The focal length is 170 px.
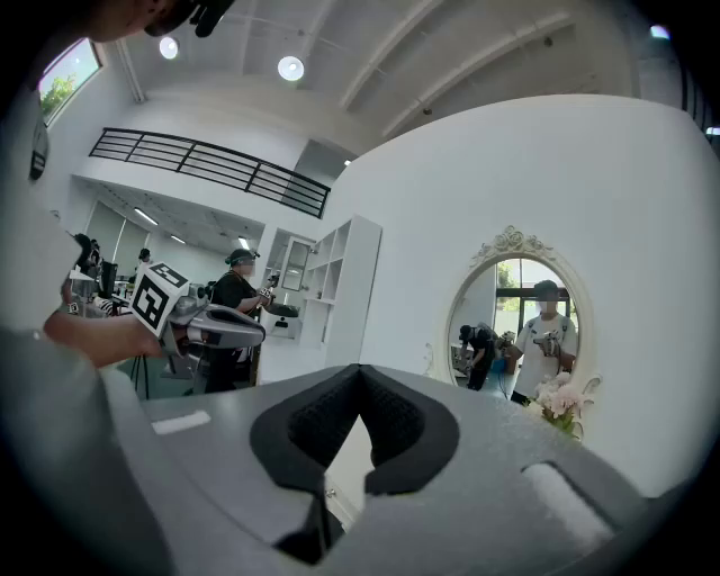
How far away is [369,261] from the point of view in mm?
1193

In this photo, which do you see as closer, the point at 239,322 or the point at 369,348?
the point at 239,322

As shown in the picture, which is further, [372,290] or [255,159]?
[255,159]

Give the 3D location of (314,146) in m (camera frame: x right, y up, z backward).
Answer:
(-1.198, 3.585, -3.627)

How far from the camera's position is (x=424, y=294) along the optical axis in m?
0.783

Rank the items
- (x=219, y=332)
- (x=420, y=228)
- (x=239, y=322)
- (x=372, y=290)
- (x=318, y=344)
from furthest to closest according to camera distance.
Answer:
(x=318, y=344) > (x=372, y=290) > (x=420, y=228) > (x=239, y=322) > (x=219, y=332)

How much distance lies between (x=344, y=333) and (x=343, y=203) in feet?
6.306

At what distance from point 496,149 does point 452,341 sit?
0.912 metres

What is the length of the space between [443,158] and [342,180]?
239.5 centimetres

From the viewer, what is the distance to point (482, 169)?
0.602 m

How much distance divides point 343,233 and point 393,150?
1032mm

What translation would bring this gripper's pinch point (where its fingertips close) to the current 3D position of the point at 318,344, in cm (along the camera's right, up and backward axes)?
(-41.8, -56.1, -155.1)

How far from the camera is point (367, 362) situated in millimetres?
1043

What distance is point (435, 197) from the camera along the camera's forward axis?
83.5 centimetres

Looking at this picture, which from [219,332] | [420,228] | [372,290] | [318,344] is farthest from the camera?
[318,344]

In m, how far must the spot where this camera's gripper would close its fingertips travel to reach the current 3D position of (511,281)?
0.678

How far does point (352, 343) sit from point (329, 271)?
576 millimetres

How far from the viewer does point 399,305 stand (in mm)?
917

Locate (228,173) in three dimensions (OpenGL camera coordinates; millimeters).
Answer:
(-2542, 2146, -2448)

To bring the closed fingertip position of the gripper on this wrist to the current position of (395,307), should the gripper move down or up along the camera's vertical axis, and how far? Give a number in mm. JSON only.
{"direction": "down", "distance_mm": 77}

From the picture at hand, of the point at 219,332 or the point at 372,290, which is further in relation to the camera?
the point at 372,290

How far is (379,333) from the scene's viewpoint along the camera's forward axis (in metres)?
1.009

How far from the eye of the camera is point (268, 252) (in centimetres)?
271.7

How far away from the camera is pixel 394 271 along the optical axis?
1.025 meters

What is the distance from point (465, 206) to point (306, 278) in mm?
1655

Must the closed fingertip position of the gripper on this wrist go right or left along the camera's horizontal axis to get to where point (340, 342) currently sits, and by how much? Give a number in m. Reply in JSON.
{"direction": "left", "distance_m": 0.123}

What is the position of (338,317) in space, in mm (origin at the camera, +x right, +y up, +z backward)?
(-142, -208, -1050)
